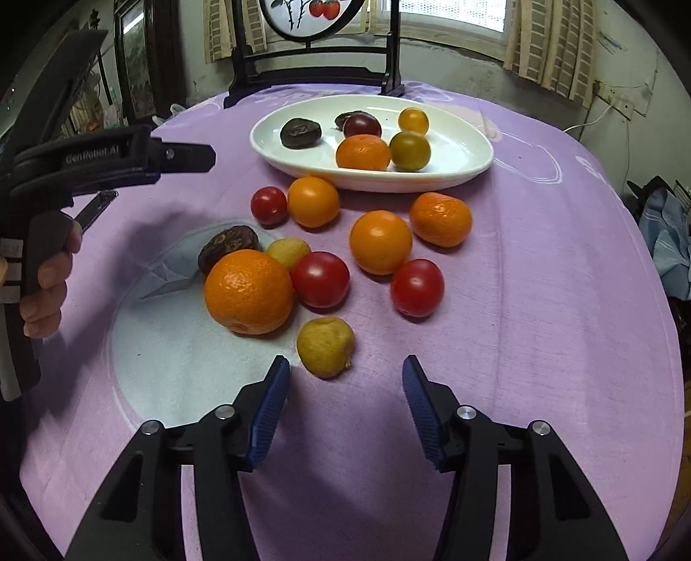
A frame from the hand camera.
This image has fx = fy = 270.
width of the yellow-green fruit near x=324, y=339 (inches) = 1.0
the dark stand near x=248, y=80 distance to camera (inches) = 16.9
